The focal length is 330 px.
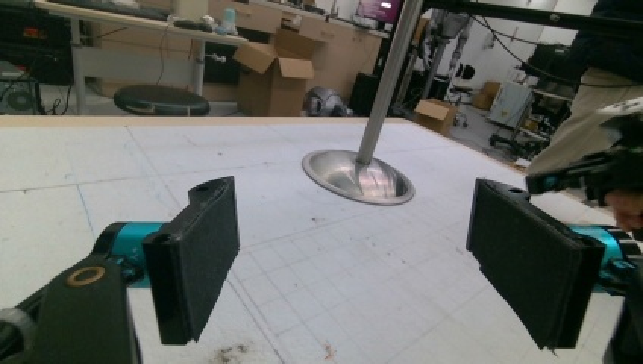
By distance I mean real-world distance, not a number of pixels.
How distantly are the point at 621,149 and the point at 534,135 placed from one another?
3.61 meters

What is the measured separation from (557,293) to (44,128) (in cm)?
45.6

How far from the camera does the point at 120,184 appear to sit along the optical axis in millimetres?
293

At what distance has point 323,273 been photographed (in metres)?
0.25

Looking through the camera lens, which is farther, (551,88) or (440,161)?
(551,88)

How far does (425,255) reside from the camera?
30.3 centimetres

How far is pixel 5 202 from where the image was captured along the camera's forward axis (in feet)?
0.79

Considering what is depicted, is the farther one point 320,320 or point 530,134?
point 530,134

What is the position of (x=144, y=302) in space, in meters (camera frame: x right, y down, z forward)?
(-0.105, 0.072, 0.194)

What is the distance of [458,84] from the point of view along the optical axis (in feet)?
13.56

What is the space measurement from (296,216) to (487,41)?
447.7 centimetres

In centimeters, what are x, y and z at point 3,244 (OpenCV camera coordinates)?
(-20.1, 4.0, 20.7)

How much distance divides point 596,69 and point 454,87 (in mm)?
2842

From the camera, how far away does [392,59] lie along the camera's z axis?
368 millimetres

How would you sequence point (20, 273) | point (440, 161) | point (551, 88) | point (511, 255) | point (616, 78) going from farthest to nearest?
point (551, 88)
point (616, 78)
point (440, 161)
point (20, 273)
point (511, 255)

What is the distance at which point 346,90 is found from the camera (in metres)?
3.37

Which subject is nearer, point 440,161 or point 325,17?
point 440,161

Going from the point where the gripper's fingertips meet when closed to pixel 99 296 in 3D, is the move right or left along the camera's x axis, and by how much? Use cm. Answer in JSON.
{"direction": "left", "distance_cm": 4.7}

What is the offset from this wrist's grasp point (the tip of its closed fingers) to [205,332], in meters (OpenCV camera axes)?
(-0.075, 0.078, 0.072)

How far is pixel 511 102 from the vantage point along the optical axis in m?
3.71

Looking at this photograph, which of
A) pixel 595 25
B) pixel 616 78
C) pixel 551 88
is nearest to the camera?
pixel 595 25

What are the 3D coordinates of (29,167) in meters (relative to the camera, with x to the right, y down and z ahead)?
(-0.254, -0.012, 0.284)

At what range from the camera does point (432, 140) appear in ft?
2.25

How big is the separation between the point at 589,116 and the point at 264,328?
1.44m

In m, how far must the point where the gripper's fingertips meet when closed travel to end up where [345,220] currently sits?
0.21

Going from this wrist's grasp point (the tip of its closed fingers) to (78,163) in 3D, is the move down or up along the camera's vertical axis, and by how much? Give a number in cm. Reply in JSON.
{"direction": "up", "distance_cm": 2.5}

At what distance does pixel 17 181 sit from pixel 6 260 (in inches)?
3.92
